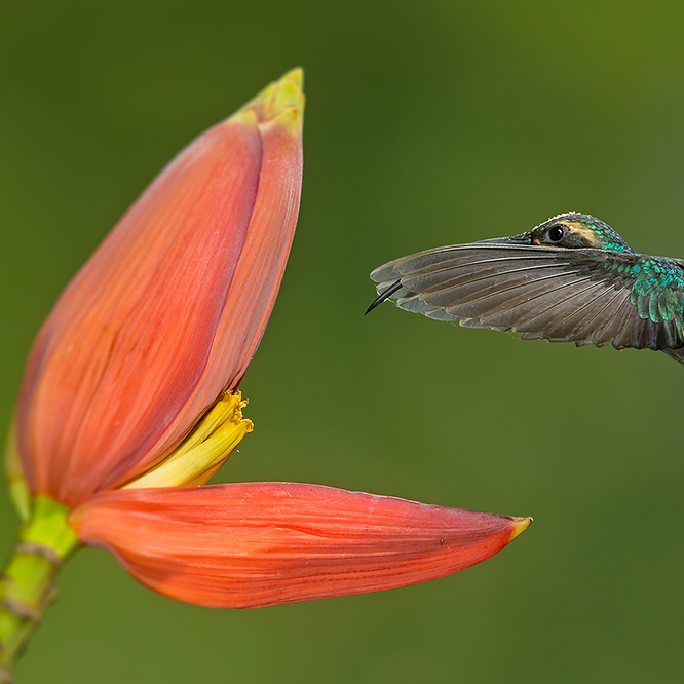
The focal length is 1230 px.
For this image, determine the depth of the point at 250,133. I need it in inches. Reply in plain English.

The point at 250,133 is at a depth of 9.8 inches.

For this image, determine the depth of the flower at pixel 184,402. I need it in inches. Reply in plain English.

The flower at pixel 184,402 is at a depth of 9.4 inches.

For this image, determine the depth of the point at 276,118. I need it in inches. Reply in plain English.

The point at 276,118 is at a depth of 10.1 inches.

